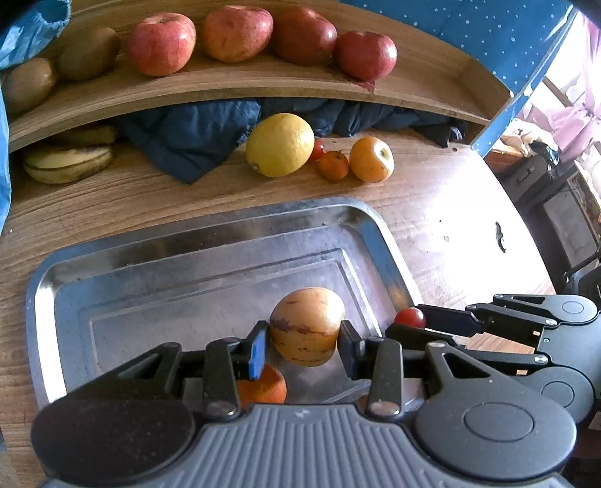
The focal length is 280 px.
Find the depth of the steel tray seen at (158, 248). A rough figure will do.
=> approximately 18cm
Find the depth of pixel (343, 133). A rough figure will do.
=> approximately 30cm
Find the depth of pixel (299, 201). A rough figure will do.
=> approximately 25cm
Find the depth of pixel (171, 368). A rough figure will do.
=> approximately 8cm
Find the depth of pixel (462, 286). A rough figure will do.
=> approximately 26cm
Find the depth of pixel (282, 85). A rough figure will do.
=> approximately 21cm
